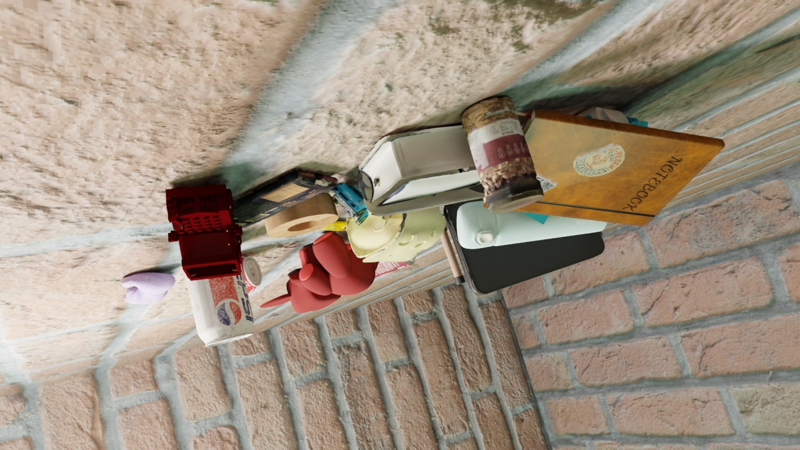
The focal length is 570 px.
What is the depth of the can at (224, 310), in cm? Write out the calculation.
Edges: (214, 278), (229, 342)
Physical size: about 9.3 cm
Apparent size = sqrt((229 - 214)^2 + (342 - 278)^2) = 66 px
Distance = focal length * physical size / apparent size = 570 * 9.3 / 66 = 80.3 cm
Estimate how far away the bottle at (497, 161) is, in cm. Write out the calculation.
Edges: (482, 99), (517, 208)
Physical size: about 11.5 cm
Apparent size = sqrt((517 - 482)^2 + (208 - 99)^2) = 114 px
Distance = focal length * physical size / apparent size = 570 * 11.5 / 114 = 57.5 cm
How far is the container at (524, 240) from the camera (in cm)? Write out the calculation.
Edges: (462, 269), (604, 222)
Physical size: about 24.2 cm
Apparent size = sqrt((604 - 462)^2 + (269 - 222)^2) = 150 px
Distance = focal length * physical size / apparent size = 570 * 24.2 / 150 = 92.0 cm
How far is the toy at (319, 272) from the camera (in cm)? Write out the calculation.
Edges: (261, 306), (377, 262)
Physical size: about 22.0 cm
Apparent size = sqrt((377 - 261)^2 + (306 - 262)^2) = 124 px
Distance = focal length * physical size / apparent size = 570 * 22.0 / 124 = 101.1 cm
